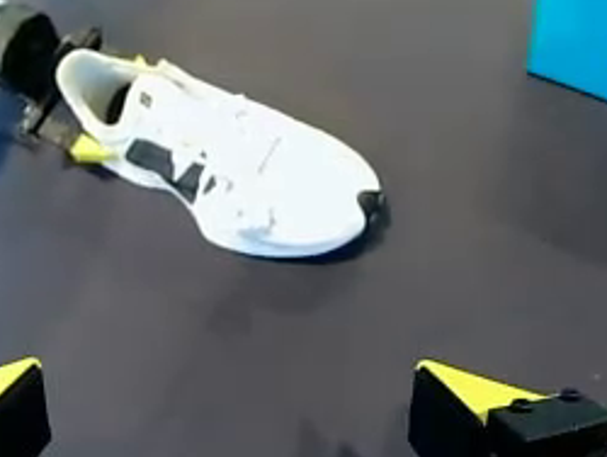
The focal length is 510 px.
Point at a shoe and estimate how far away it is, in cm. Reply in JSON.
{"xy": [270, 188], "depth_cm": 36.8}
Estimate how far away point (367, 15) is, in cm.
48.3
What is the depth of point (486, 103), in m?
0.399
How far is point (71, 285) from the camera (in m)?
0.466
